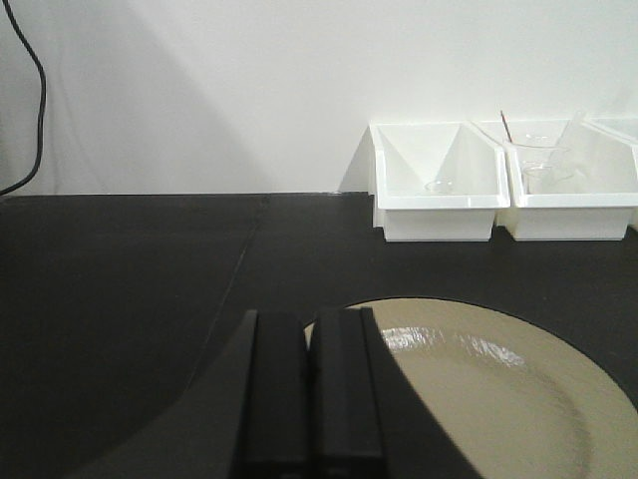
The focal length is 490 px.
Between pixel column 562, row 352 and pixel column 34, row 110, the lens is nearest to pixel column 562, row 352.
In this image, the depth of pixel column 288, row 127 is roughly 803mm.
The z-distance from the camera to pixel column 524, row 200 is 581mm.
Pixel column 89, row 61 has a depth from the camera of 786mm.
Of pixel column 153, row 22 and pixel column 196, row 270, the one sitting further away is pixel column 153, row 22.
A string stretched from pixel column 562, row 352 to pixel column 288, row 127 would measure 559mm.
